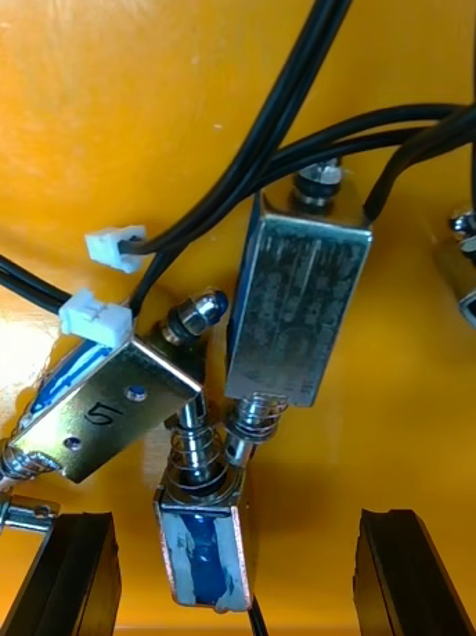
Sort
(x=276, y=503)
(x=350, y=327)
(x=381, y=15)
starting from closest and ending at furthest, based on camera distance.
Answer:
(x=381, y=15), (x=350, y=327), (x=276, y=503)

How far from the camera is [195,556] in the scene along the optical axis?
103 millimetres

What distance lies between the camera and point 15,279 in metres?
0.08

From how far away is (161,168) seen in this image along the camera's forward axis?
7.4 cm

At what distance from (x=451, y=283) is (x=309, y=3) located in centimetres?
4.2

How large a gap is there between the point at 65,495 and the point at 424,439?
0.237 ft

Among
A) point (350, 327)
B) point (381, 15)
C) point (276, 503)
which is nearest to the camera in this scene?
point (381, 15)

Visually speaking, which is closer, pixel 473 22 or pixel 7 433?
pixel 473 22

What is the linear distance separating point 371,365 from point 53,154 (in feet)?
0.20

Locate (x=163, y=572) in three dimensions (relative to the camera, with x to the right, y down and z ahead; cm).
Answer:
(-1.7, 5.8, 12.8)

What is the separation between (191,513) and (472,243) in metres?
0.06

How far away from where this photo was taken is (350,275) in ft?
0.21

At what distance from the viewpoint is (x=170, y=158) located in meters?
0.07

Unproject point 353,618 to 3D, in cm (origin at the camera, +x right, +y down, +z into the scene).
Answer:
(2.8, 7.4, 13.9)

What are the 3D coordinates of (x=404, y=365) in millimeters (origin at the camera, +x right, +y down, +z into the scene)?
(29, 8, 94)

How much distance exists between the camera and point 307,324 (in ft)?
0.23

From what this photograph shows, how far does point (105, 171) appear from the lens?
0.242ft

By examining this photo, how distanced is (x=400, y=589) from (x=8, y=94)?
90 mm

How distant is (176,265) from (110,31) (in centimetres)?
3.3

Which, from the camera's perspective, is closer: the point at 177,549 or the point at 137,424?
the point at 137,424

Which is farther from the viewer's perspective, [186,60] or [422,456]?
[422,456]

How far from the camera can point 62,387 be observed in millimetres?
82

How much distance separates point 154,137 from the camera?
7.1 centimetres
